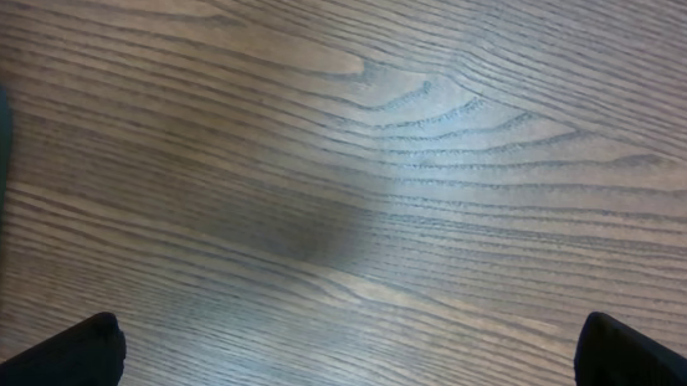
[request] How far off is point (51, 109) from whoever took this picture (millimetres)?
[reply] It's about 219 mm away.
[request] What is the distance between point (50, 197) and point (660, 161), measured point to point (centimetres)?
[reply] 36.2 cm or so.
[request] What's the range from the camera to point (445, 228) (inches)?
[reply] Around 9.6 in.
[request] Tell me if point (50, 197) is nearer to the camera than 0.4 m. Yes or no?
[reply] Yes.
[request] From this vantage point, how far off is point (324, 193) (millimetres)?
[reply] 237 mm, roughly.
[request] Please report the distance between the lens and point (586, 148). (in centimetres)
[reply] 24.4 cm from the camera.
